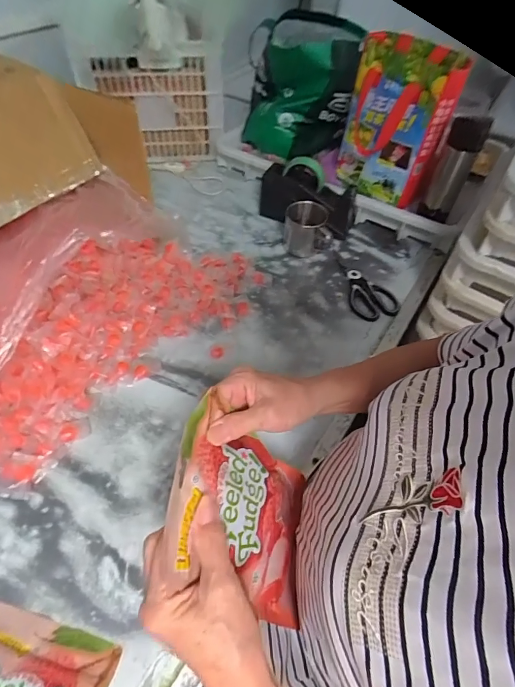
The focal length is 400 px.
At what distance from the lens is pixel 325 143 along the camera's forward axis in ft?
3.27

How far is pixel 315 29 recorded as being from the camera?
2.745 ft

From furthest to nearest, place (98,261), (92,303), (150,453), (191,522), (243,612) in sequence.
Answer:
(98,261) → (92,303) → (150,453) → (191,522) → (243,612)

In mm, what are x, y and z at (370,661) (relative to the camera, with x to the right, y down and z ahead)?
(63, 177, 222)

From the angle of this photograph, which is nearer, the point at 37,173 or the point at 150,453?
the point at 150,453

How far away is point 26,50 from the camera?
880mm

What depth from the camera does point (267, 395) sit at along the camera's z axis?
1.204ft

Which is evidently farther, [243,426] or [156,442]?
[156,442]

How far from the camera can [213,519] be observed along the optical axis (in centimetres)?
29.5

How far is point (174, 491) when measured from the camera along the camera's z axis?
0.30 meters

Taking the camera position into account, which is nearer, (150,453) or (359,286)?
(150,453)

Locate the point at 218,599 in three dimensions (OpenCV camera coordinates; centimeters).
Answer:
(-2.6, 17.0, 26.4)

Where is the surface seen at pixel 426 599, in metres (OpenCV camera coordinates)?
(0.091, 0.138, 0.214)

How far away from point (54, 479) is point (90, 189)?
45.4 centimetres

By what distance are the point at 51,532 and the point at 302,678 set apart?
31.5cm

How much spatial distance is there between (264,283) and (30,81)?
474 mm

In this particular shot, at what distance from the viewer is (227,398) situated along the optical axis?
14.51 inches

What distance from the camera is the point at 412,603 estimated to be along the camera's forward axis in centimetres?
21.6

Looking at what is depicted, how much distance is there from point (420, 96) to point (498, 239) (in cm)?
30.8

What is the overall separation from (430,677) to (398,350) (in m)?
0.31

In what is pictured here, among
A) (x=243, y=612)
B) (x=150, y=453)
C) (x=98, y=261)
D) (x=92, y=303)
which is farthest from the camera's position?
(x=98, y=261)

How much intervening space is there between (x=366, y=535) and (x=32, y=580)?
15.14 inches

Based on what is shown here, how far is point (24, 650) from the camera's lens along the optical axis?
0.39 m
